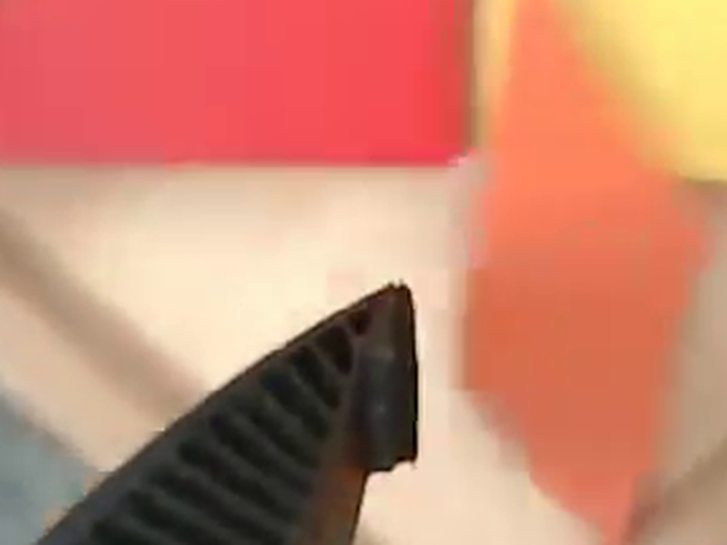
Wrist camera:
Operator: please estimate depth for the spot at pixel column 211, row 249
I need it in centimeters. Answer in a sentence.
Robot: From the look of it, the spot at pixel column 211, row 249 is 15 cm from the camera.
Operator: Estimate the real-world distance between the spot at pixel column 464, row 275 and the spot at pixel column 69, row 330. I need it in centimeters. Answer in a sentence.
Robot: Going straight from the spot at pixel column 464, row 275 to the spot at pixel column 69, row 330 covers 5 cm.
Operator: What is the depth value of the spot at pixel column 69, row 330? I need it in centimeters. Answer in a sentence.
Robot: The depth of the spot at pixel column 69, row 330 is 15 cm.
